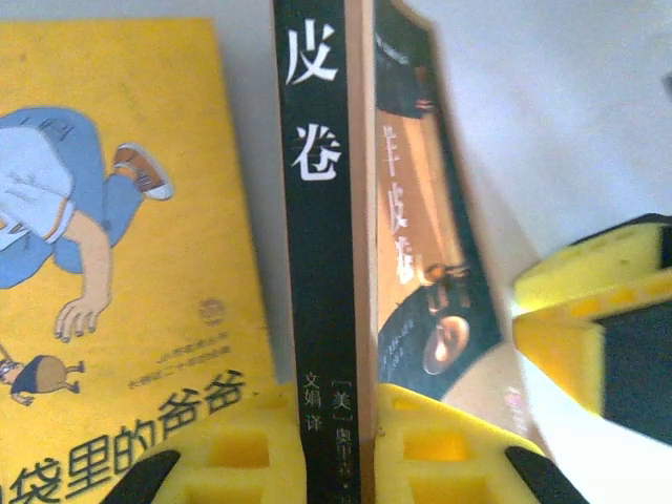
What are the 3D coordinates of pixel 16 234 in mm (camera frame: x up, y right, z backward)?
(5, -103, -131)

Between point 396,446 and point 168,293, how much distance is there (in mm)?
105

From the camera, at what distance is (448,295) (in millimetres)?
176

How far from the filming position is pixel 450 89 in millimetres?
193

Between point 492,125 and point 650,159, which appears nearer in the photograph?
point 492,125

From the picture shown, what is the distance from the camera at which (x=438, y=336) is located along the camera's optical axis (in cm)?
17.0

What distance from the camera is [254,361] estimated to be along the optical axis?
0.494 ft

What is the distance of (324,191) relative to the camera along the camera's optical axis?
0.071 m

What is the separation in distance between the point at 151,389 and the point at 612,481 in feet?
0.759

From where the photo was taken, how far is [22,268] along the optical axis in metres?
0.131

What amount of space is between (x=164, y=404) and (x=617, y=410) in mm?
151

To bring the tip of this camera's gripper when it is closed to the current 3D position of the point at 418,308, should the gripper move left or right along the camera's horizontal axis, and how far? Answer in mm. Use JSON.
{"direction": "right", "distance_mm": 31}

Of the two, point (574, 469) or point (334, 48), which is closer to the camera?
point (334, 48)

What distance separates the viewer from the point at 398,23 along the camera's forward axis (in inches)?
6.02

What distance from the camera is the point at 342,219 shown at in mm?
72

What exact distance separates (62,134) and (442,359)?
162mm

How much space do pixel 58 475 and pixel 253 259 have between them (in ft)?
0.304

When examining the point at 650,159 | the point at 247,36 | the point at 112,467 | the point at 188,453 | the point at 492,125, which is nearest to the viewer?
the point at 188,453

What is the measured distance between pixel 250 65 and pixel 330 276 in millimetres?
119

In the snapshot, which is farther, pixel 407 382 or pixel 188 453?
pixel 407 382

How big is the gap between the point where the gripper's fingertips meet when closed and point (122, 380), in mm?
86

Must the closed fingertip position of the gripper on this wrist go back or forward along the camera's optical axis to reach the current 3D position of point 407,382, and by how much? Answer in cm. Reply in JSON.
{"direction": "forward", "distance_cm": 6.2}

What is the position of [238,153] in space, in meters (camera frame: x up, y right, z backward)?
(0.036, -0.037, -0.154)

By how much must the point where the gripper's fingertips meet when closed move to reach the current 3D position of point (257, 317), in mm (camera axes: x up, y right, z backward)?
(11, -30, -58)

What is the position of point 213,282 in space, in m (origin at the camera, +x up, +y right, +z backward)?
(-0.011, -0.044, -0.147)

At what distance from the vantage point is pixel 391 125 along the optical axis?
0.158 m

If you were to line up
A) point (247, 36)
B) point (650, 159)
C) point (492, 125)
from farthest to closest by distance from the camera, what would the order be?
point (650, 159) > point (492, 125) > point (247, 36)
